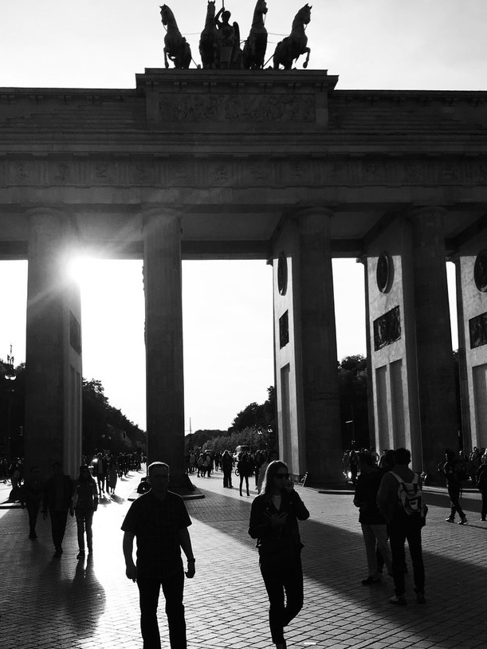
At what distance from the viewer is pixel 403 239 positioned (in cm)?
3799

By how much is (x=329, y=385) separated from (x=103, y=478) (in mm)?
13181

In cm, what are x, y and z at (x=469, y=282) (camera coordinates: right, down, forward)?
(1208, -221, 4179)

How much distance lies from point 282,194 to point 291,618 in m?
30.3

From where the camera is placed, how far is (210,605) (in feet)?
31.9

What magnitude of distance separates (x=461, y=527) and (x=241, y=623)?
10.9 meters

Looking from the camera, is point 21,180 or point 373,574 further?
point 21,180

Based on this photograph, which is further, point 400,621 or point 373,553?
point 373,553

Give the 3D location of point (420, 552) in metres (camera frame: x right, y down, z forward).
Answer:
(2.25, 2.90, 9.66)

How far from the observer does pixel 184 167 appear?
1398 inches

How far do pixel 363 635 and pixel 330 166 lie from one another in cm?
3062

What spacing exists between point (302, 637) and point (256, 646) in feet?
1.91

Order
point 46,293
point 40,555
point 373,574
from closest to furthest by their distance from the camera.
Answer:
point 373,574, point 40,555, point 46,293

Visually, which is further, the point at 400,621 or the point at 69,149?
the point at 69,149

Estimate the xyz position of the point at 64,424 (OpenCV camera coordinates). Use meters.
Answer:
(-8.34, 4.67, 35.30)

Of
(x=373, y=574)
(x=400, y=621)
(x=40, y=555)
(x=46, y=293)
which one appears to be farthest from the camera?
(x=46, y=293)

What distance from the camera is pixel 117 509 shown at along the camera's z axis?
28.3 meters

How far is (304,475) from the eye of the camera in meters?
36.8

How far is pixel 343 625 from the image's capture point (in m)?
8.45

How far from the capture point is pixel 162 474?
7148 mm

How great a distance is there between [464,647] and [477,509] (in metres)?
16.5

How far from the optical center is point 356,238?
4441 centimetres

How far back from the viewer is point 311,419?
34.8 metres
